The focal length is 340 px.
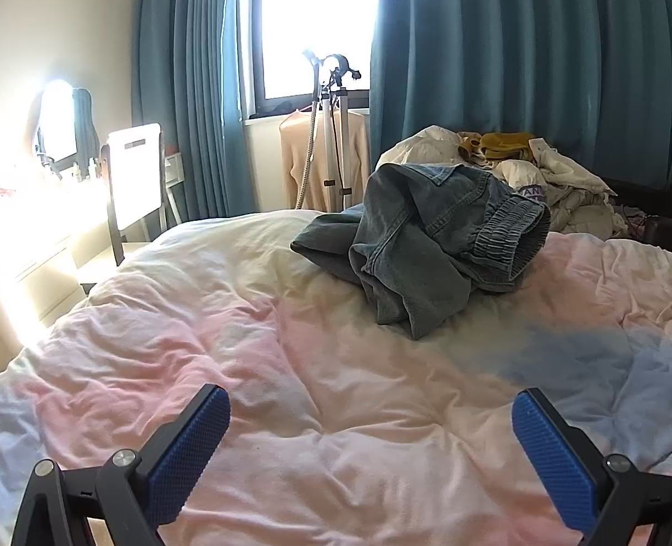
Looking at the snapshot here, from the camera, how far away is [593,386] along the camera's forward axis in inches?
10.25

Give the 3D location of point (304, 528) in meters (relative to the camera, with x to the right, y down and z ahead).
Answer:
(-0.026, 0.170, 0.178)

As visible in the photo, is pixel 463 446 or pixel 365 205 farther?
pixel 365 205

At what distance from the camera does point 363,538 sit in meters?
0.17

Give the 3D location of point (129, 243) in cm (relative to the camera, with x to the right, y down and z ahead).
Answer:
(-99.5, -15.2, 138.8)

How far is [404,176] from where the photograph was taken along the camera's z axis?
1.350 ft

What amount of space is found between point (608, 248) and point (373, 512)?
0.63m

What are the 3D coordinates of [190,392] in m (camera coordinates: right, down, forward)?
(-0.135, 0.106, 0.273)

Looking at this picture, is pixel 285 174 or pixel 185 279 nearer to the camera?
pixel 185 279

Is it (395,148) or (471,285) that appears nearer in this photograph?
(471,285)

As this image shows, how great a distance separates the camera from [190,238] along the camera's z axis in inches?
22.21

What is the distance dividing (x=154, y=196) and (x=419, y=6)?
138.2 cm

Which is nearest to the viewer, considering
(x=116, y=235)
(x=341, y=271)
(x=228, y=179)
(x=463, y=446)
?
(x=463, y=446)

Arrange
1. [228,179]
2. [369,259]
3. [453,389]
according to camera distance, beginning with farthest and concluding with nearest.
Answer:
[228,179]
[369,259]
[453,389]

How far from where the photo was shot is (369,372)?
1.036 ft

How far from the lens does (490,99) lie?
1.25 meters

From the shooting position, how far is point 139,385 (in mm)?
292

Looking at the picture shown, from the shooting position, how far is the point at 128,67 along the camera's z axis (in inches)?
54.98

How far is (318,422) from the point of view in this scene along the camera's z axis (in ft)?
0.90

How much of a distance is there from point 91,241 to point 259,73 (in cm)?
119.6

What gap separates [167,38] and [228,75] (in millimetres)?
518

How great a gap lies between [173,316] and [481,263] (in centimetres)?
39.2

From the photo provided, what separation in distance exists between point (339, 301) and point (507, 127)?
1.36m
